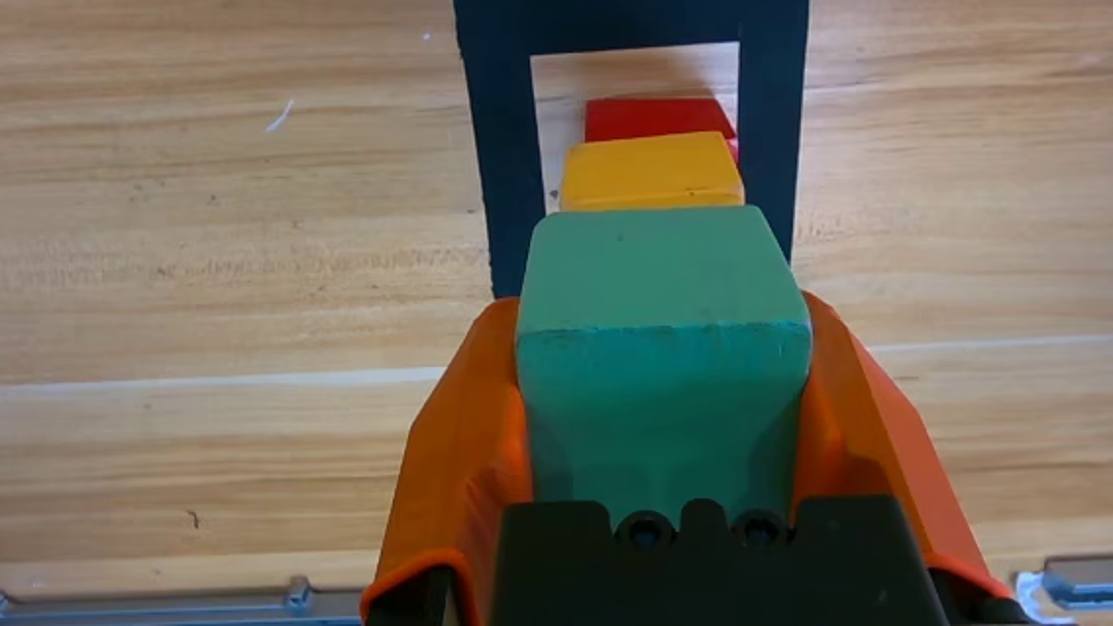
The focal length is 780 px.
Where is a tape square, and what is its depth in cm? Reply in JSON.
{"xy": [491, 118], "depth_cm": 23.9}
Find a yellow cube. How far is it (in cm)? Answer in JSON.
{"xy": [648, 173], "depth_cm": 17.1}
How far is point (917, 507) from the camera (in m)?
0.090
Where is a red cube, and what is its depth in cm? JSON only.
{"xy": [658, 118], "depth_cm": 23.3}
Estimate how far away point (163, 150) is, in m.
0.243
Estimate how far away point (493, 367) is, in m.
0.118
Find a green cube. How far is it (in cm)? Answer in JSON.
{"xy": [662, 334], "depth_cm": 11.0}
